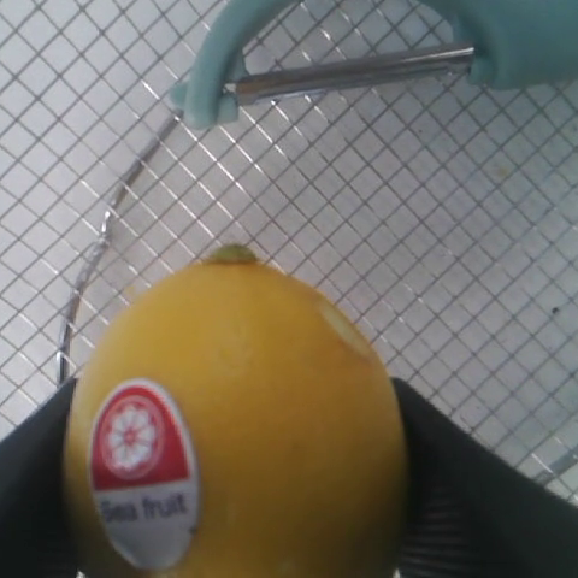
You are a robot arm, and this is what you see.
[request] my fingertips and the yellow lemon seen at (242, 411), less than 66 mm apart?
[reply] yes
